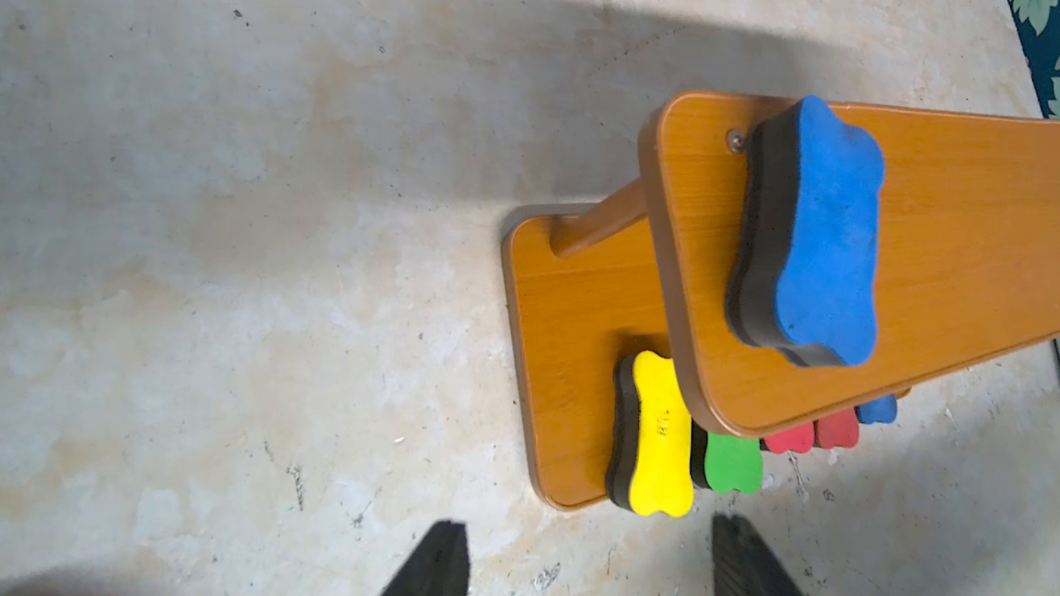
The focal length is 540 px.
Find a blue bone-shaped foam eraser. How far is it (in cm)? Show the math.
Position in the image: (804, 281)
Edge pixels: (743, 228), (877, 234)
Apparent span = √((877 − 743)² + (234 − 228)²) = 134 px
True span ≈ 3.9 cm
Distance from the camera = focal length × true span / apparent span = 540 × 3.9 / 134 = 15.7 cm
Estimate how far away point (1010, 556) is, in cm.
42.3
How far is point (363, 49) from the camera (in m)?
0.27
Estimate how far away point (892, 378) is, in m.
0.18
